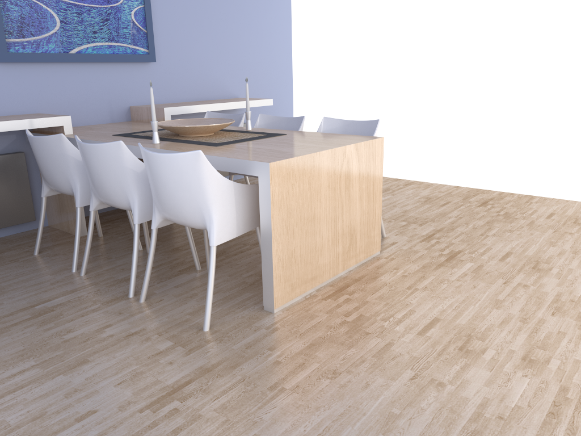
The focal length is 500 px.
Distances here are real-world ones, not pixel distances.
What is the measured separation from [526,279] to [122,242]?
8.29 feet

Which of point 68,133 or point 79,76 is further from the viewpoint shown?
point 79,76

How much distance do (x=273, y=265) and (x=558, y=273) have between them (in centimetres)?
161

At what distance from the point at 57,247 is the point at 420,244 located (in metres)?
2.40

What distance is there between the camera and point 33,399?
1.78 m

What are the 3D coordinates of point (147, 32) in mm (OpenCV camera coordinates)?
(-1185, -1532, 4161)

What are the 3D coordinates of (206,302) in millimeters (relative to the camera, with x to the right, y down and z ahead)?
(-371, 374, 2232)

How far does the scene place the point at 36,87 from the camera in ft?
11.9

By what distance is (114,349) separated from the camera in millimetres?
2092

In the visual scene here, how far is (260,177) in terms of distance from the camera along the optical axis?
223cm

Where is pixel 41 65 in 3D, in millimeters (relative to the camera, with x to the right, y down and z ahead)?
(-1793, -1099, 3617)

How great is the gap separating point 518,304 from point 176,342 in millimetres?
1612

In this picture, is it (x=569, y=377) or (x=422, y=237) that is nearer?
(x=569, y=377)

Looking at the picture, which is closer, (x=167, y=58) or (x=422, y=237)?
(x=422, y=237)

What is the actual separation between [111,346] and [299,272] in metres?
0.92

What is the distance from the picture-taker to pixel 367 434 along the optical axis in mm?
1576

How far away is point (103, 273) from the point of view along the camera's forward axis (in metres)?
2.89

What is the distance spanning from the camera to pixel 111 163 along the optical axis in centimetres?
249

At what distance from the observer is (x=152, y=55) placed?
4.23m

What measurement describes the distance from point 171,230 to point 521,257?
92.4 inches

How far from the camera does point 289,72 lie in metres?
5.72

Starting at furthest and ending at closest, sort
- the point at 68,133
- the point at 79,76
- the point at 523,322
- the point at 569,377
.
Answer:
the point at 79,76
the point at 68,133
the point at 523,322
the point at 569,377

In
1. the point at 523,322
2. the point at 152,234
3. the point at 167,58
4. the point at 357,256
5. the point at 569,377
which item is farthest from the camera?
the point at 167,58
